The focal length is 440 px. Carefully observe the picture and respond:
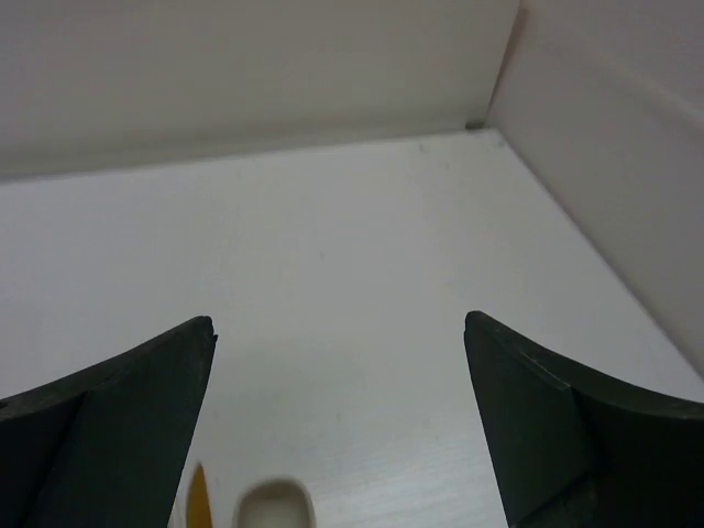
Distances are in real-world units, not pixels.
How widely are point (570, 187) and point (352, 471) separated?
1.176 feet

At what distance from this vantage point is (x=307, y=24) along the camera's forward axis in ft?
1.47

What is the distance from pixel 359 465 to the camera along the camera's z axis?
0.891ft

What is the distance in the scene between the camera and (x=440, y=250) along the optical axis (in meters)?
0.40

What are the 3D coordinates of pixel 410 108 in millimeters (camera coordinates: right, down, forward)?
(73, -204, 556)

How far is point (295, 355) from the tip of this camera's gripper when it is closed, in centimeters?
18.0

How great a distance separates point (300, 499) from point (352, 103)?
0.44m

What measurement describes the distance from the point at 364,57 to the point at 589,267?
0.33 m

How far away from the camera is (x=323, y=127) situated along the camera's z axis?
1.788 ft

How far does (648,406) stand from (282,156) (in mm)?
450

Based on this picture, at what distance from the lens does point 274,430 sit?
28.3 cm

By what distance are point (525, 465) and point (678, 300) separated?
0.34 meters

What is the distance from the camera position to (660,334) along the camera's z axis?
1.138 feet

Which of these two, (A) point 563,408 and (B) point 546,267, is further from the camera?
(B) point 546,267

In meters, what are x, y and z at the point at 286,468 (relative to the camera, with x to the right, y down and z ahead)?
(-0.042, 0.125, 0.269)

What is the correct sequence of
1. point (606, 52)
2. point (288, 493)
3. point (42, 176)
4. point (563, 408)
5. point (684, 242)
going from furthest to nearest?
1. point (42, 176)
2. point (606, 52)
3. point (684, 242)
4. point (288, 493)
5. point (563, 408)

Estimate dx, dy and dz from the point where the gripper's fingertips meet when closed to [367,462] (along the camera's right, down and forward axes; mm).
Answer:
(14, 104, 124)

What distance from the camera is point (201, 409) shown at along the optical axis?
290 millimetres

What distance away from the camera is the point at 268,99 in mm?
500

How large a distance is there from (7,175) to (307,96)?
324 millimetres

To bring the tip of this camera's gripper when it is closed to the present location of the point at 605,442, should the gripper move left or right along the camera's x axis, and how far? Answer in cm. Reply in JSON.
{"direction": "right", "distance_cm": 4.3}

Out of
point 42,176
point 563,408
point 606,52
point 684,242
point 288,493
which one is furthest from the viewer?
point 42,176

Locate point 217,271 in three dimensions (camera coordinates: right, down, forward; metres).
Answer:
(-0.115, 0.003, 0.367)

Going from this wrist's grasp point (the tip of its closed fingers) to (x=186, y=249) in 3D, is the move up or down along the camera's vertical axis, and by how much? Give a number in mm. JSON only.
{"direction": "up", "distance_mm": 35}

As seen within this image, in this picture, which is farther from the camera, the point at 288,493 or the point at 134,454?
the point at 288,493

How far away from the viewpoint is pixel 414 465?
27.3cm

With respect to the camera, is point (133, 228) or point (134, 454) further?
point (133, 228)
